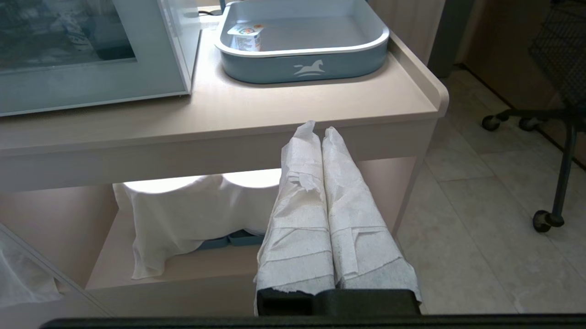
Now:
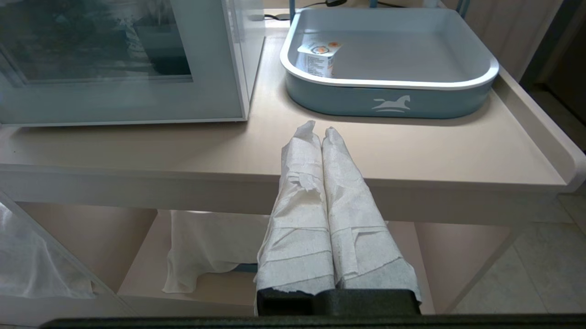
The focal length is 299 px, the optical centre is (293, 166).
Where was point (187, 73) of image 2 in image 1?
[132, 56]
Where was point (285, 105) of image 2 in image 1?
[223, 80]
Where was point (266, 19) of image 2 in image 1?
[201, 15]
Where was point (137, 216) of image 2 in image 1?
[97, 214]
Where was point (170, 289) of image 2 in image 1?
[139, 275]
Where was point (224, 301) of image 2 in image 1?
[193, 277]
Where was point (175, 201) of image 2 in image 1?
[133, 171]
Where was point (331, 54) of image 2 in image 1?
[256, 33]
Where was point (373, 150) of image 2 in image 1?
[297, 105]
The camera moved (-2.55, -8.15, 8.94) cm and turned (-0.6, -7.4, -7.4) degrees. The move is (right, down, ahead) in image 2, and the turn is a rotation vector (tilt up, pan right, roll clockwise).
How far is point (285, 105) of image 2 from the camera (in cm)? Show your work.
Match in image 1: (223, 80)
Lens distortion: small
With the camera's turn undone = (223, 80) rotated by (0.6, 7.4, 7.4) degrees = (274, 73)
Disparity in y = 73 - 105 = -32 px
Pixels from centre = 73 - 166 = -93 px
Depth = (focal length · move down - pixels from centre · move ahead) / disparity = (299 · (-8.15) - (-93) · 8.94) / (-32) = (-2436.85 - (-831.42)) / (-32) = -1605.43 / (-32) = 50.2 cm
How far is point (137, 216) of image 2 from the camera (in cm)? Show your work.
Match in image 1: (97, 214)
Lens distortion: small
With the camera's turn undone = (97, 214) rotated by (0.6, 7.4, 7.4) degrees = (144, 186)
Disparity in y = 186 - 216 = -30 px
Pixels from centre = 186 - 166 = 20 px
Depth = (focal length · move down - pixels from centre · move ahead) / disparity = (299 · (-8.15) - 20 · 8.94) / (-30) = (-2436.85 - 178.8) / (-30) = -2615.65 / (-30) = 87.2 cm
